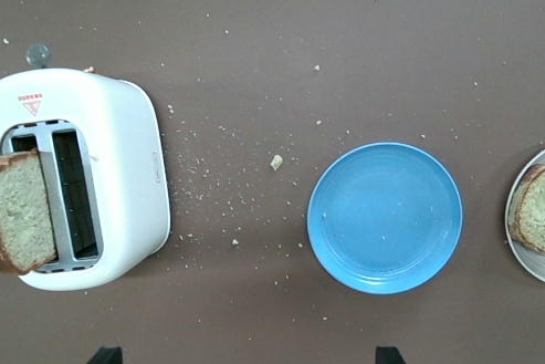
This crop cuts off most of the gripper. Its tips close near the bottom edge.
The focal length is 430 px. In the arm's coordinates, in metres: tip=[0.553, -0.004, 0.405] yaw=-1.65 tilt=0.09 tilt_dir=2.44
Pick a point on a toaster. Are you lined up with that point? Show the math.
Toaster: at (91, 125)
Going straight down, the gripper lands at: (286, 190)
Gap right in the picture ≈ -0.180 m
Gap up in the picture ≈ 0.090 m
Picture right, in the arm's axes = (cos(yaw), sin(yaw)) = (cos(-1.65), sin(-1.65)) = (-0.079, -0.997)
Picture up, in the arm's axes = (-sin(yaw), cos(yaw)) = (0.997, -0.079)
Move = gap right × picture right + gap up × picture up = -0.180 × (-0.079, -0.997) + 0.090 × (0.997, -0.079) = (0.104, 0.172) m
Goal = tip + move = (0.553, -0.004) + (0.104, 0.172) = (0.657, 0.168) m
Distance to move = √(0.104² + 0.172²) = 0.201 m
Lined up (within 0.02 m)? 0.201 ≥ 0.02, so no
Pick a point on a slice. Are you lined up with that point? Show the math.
Slice: at (10, 211)
Going straight down, the gripper lands at: (286, 190)
Gap right in the picture ≈ -0.233 m
Gap up in the picture ≈ 0.017 m, after correcting for the viewing angle (in raw pixels, the point is below the landing spot)
Picture right, in the arm's axes = (cos(yaw), sin(yaw)) = (cos(-1.65), sin(-1.65)) = (-0.079, -0.997)
Picture up, in the arm's axes = (-sin(yaw), cos(yaw)) = (0.997, -0.079)
Move = gap right × picture right + gap up × picture up = -0.233 × (-0.079, -0.997) + 0.017 × (0.997, -0.079) = (0.035, 0.231) m
Goal = tip + move = (0.553, -0.004) + (0.035, 0.231) = (0.588, 0.227) m
Distance to move = √(0.035² + 0.231²) = 0.234 m
Lined up (within 0.02 m)? 0.234 ≥ 0.02, so no
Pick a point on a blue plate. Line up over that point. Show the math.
Blue plate: at (386, 214)
Going straight down, the gripper lands at: (286, 190)
Gap right in the picture ≈ 0.131 m
Gap up in the picture ≈ -0.031 m
Picture right, in the arm's axes = (cos(yaw), sin(yaw)) = (cos(-1.65), sin(-1.65)) = (-0.079, -0.997)
Picture up, in the arm's axes = (-sin(yaw), cos(yaw)) = (0.997, -0.079)
Move = gap right × picture right + gap up × picture up = 0.131 × (-0.079, -0.997) + (-0.031) × (0.997, -0.079) = (-0.041, -0.128) m
Goal = tip + move = (0.553, -0.004) + (-0.041, -0.128) = (0.512, -0.132) m
Distance to move = √((-0.041)² + (-0.128)²) = 0.134 m
Lined up before the move (within 0.02 m)? 0.134 ≥ 0.02, so no
